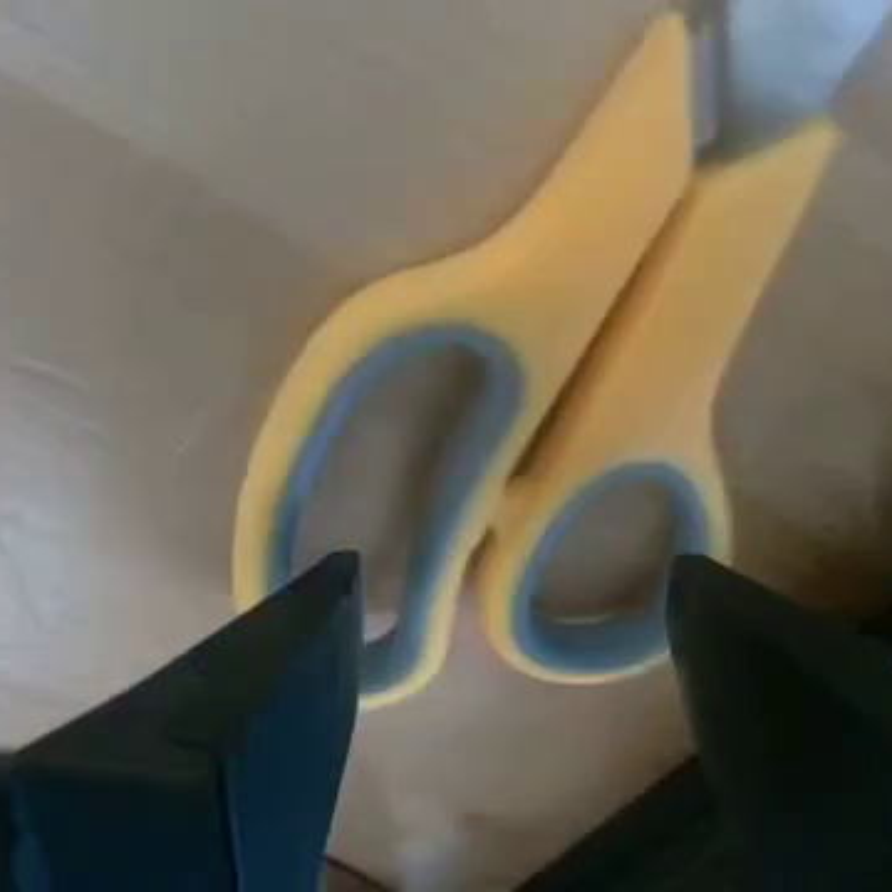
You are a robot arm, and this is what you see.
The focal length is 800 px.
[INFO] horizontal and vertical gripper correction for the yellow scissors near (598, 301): Right 1 cm, up 4 cm.
